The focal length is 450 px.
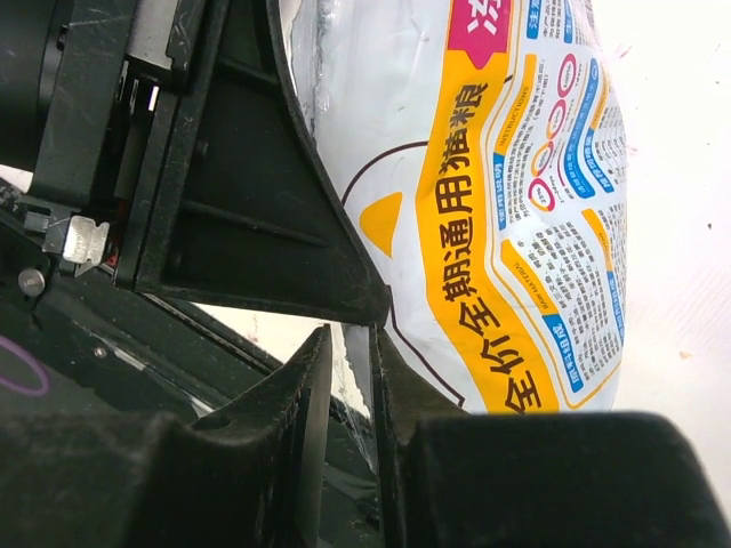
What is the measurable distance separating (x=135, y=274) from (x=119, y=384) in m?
0.429

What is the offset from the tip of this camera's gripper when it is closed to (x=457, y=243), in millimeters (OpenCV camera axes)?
(41, -32, 27)

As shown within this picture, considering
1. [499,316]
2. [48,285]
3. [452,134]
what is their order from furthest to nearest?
[48,285], [499,316], [452,134]

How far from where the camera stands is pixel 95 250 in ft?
0.340

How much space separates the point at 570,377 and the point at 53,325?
1.667ft

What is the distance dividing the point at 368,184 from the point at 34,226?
96 mm

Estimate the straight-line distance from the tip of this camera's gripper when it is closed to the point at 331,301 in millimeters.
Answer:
13

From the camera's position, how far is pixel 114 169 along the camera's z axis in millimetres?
107

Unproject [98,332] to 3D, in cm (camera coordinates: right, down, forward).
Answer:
(-28.4, 5.9, 46.8)

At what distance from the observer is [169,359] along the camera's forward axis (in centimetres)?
46.1

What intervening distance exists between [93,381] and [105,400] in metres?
0.024

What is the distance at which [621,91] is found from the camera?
361mm

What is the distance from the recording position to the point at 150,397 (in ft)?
1.539

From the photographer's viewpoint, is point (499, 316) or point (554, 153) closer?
point (499, 316)

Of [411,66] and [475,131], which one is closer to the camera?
[411,66]

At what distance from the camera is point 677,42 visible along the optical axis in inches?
13.78

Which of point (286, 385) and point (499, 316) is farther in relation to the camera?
point (499, 316)

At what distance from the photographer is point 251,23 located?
120 mm

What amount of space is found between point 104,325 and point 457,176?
437 millimetres

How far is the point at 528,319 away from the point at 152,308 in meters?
0.393

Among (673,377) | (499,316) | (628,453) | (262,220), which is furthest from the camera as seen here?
(673,377)

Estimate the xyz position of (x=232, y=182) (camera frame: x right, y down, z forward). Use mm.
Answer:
(-39, -27, 129)

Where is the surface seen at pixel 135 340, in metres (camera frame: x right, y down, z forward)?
(-0.243, 0.067, 0.464)

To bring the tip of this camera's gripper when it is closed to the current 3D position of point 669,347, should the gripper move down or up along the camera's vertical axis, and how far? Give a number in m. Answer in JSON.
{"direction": "down", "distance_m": 0.042}

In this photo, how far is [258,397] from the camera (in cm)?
8.8

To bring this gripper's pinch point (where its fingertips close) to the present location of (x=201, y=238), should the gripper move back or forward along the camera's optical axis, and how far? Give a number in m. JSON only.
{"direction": "back", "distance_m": 0.021}

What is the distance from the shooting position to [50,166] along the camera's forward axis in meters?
0.095
